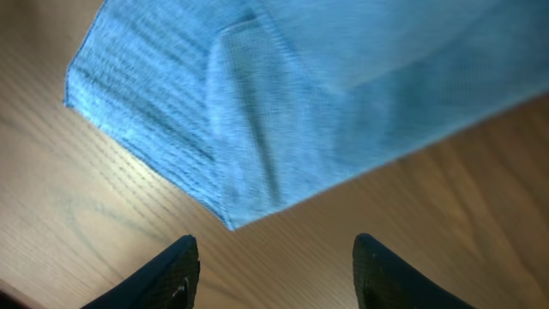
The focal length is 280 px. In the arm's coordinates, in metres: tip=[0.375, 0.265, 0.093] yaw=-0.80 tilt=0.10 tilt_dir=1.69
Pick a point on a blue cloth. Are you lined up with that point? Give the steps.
Blue cloth: at (266, 95)
Spot straight below the gripper: (284, 155)
Error right in the picture ≈ -0.011 m
Error up in the picture ≈ 0.039 m
Picture right, in the arm's axes = (cos(yaw), sin(yaw)) = (cos(-0.80), sin(-0.80)) = (0.697, -0.717)
Picture up, in the arm's axes = (-sin(yaw), cos(yaw)) = (0.717, 0.697)
Move = error right * picture right + error up * picture up = -0.011 * (0.697, -0.717) + 0.039 * (0.717, 0.697) = (0.020, 0.035) m
Target = tip + move = (0.375, 0.265) + (0.020, 0.035) = (0.395, 0.300) m
Distance to move = sqrt(0.020^2 + 0.035^2) = 0.040 m
Lined up (within 0.02 m)? 0.040 >= 0.02, so no
